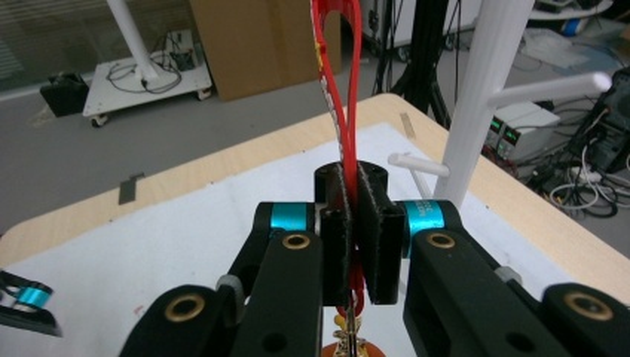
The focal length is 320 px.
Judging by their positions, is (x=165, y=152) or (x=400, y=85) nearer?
(x=400, y=85)

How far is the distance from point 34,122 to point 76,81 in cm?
32.3

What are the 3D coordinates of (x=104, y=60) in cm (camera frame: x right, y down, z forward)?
(-144.0, -80.7, 219.8)

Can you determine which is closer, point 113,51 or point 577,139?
point 577,139

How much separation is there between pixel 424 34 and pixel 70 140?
174.0 cm

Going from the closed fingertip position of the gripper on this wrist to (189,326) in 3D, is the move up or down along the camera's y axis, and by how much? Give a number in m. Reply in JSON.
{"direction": "down", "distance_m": 0.017}

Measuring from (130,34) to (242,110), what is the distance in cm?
74.2

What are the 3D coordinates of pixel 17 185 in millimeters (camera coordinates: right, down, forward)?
(-1320, 32, 1422)

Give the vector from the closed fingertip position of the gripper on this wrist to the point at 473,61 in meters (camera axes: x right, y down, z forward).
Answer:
(0.068, -0.063, 0.043)

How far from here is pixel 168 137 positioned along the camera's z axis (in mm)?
1587

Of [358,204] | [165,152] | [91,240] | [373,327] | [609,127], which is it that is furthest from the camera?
[165,152]

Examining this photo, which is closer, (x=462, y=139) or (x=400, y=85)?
(x=462, y=139)

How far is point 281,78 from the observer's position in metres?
1.819

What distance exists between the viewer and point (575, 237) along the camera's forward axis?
1.054 feet

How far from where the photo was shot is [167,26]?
6.716 ft

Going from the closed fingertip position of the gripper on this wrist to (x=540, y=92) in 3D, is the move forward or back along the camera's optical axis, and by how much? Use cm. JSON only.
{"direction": "forward", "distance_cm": 2.2}

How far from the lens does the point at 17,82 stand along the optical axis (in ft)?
6.897

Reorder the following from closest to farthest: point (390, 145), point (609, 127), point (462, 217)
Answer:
point (462, 217) → point (390, 145) → point (609, 127)

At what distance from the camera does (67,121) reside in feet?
5.847

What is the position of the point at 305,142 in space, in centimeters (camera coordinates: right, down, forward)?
(-1.4, -5.3, 47.8)

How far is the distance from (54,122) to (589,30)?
3333mm

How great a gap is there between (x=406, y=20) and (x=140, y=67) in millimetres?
1511

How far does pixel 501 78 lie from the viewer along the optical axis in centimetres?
15.3

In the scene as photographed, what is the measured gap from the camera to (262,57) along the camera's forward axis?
1.713 m

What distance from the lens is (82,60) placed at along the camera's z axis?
2149 mm

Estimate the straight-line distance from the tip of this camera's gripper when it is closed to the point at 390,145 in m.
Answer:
0.341

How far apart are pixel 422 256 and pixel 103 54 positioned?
2.698 metres
